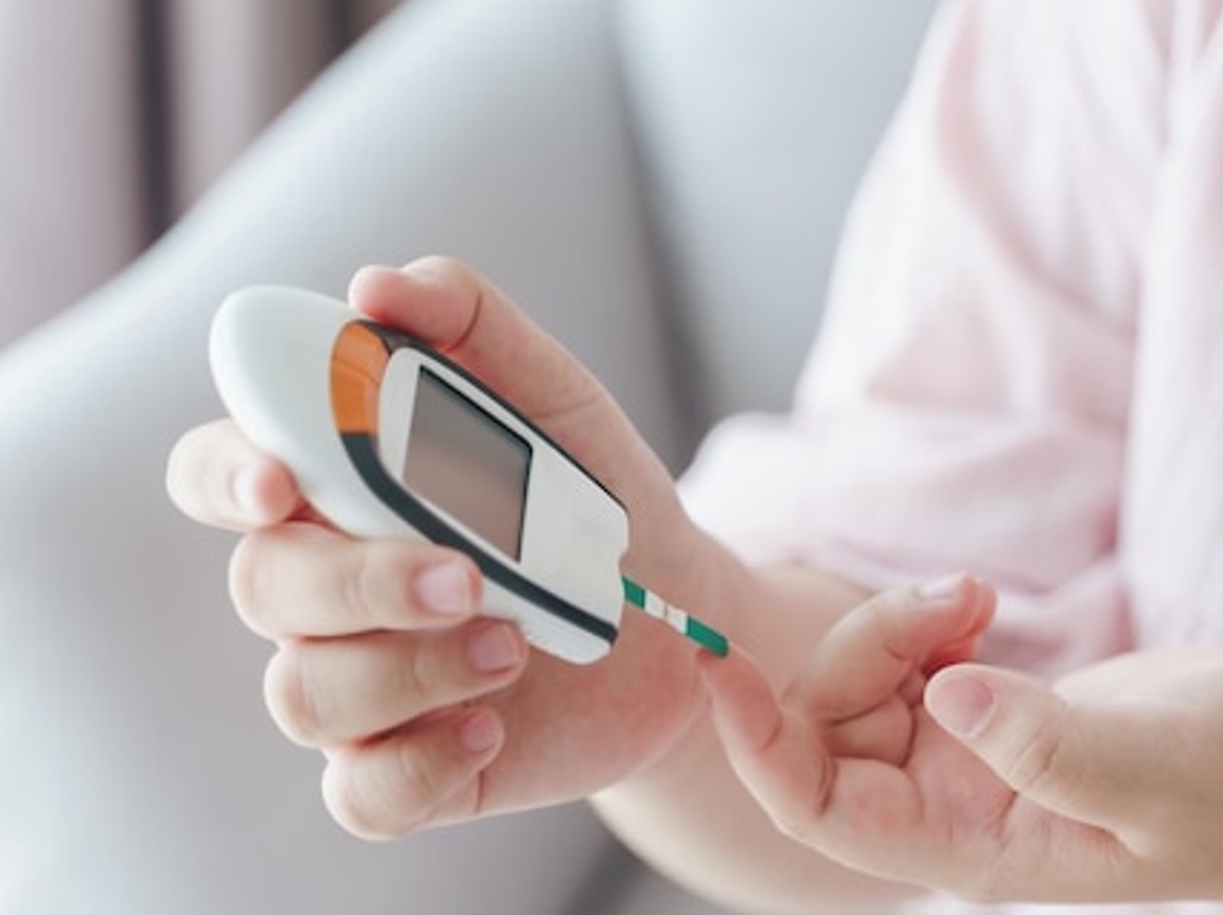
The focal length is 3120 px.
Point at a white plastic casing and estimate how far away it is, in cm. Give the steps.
Position in the image: (372, 487)
Endpoints: (217, 315), (620, 611)
Span in pixels = sqrt((620 - 217)^2 + (611 - 315)^2) = 500 px
Actual span ≈ 9.3 cm
Distance from the camera = focal length * actual span / span in pixels = 3120 * 9.3 / 500 = 58.0 cm
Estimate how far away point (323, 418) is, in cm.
57.0
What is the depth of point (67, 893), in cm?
80.5
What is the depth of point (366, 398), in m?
0.581
